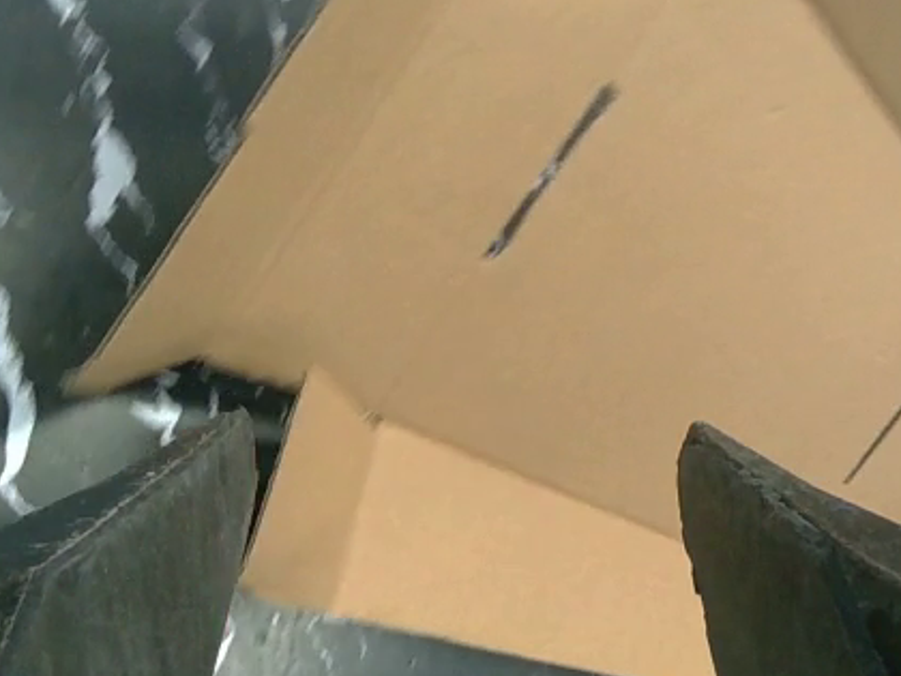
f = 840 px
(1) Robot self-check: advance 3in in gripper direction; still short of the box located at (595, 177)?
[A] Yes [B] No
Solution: [A]
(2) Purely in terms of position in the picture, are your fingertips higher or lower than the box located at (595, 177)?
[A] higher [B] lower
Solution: [B]
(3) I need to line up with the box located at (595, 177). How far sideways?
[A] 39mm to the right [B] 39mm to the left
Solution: [A]
